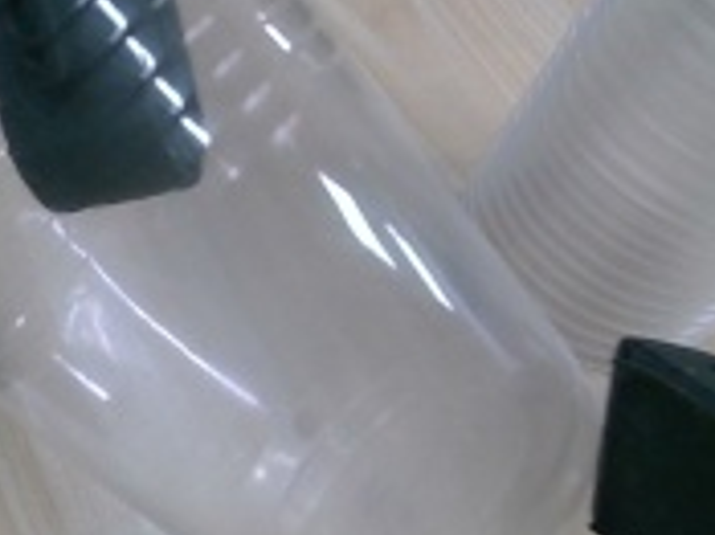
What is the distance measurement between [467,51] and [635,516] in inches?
8.54

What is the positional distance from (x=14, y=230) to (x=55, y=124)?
2.29 inches

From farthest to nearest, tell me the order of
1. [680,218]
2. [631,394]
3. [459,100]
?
[459,100] > [680,218] > [631,394]

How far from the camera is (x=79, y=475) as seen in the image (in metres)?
0.17

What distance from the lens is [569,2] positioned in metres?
0.33

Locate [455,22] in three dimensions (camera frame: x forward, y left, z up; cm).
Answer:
(30.4, -3.0, 7.9)

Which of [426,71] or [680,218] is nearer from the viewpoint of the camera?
[680,218]

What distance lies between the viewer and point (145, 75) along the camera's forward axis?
0.11 meters

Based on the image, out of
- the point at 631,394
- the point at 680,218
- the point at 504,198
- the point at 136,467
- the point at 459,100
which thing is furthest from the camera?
the point at 459,100

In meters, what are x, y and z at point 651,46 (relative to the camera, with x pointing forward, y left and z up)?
(0.182, -0.053, 0.041)

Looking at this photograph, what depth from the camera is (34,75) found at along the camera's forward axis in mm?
112

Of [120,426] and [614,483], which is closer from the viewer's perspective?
[614,483]

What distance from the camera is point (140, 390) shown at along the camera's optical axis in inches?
6.83

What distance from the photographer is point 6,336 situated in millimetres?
168

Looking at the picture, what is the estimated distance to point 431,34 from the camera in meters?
0.29

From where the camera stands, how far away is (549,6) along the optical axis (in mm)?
328

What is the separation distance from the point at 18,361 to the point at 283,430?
0.06 metres

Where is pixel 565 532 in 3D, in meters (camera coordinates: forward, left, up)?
(0.196, -0.043, -0.056)

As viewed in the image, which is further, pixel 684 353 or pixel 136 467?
pixel 136 467

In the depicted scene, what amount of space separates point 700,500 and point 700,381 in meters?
0.01

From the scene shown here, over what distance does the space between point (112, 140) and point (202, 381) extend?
0.07 meters

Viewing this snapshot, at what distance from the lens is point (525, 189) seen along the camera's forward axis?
0.704 ft
